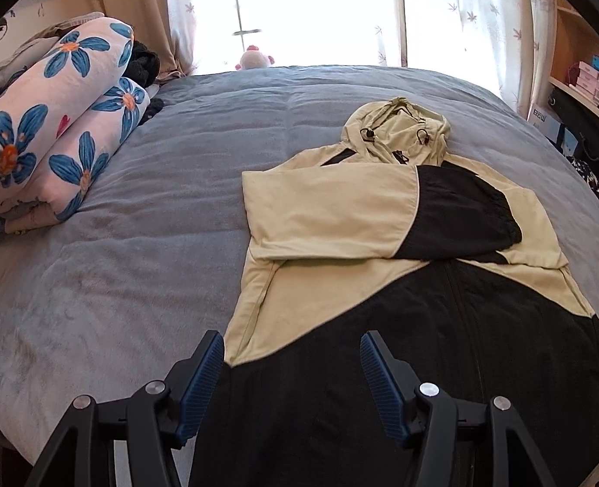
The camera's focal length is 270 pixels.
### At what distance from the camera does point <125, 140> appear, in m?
0.657 m.

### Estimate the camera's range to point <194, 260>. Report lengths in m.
0.330 m.

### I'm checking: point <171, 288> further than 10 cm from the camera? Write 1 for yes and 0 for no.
1

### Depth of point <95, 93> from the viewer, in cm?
47.2 cm.

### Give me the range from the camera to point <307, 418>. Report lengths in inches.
7.4 in.

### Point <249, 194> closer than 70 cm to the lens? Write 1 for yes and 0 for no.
1

